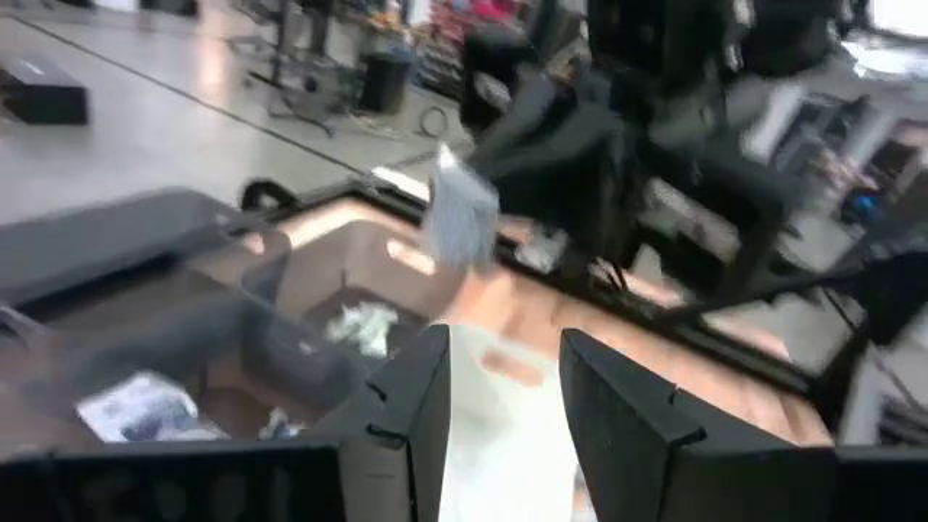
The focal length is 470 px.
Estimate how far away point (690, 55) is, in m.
0.188
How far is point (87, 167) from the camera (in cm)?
225.0
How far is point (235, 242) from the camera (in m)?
0.451
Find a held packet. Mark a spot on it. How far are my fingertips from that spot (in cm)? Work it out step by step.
Where the fingertips would meet: pixel (511, 347), depth ≈ 11.0 cm
Held packet: pixel (461, 215), depth ≈ 18.0 cm
Ahead = object depth − fingertip depth = 18.0 − 11.0 = 7.0 cm
Right of the fingertips ≈ -1.3 cm
Down from the fingertips ≈ -3.8 cm
Straight-line distance = √(ahead² + right² + down²) = √(7.0² + (-1.3)² + (-3.8)²) = 8.1 cm
